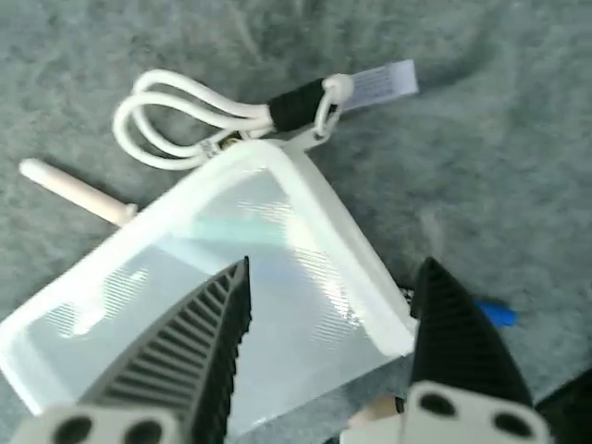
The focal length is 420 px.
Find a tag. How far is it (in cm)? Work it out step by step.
Location: (382, 81)
Endpoints: (373, 69), (382, 102)
Size in the image = √((382 - 373)² + (102 - 69)²) = 34 px
Physical size ≈ 1.6 cm
Depth = focal length × physical size / size in the image = 420 × 1.6 / 34 = 19.8 cm
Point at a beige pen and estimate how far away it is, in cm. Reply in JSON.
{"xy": [74, 191], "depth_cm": 22.0}
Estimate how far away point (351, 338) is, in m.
0.23
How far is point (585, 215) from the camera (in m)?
0.21
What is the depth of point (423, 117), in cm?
21.0
